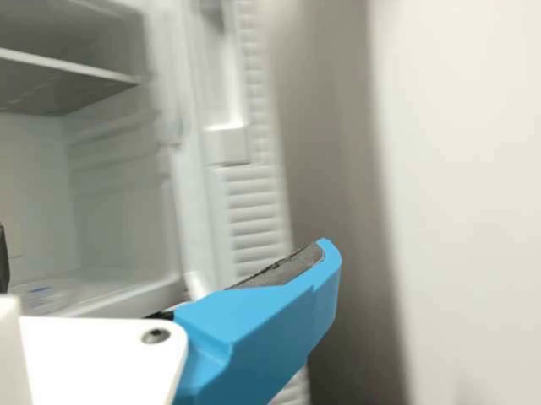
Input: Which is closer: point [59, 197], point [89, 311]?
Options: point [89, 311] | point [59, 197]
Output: point [89, 311]
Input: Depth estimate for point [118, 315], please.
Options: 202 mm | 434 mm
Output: 434 mm
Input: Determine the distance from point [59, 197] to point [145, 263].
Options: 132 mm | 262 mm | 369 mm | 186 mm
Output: 186 mm
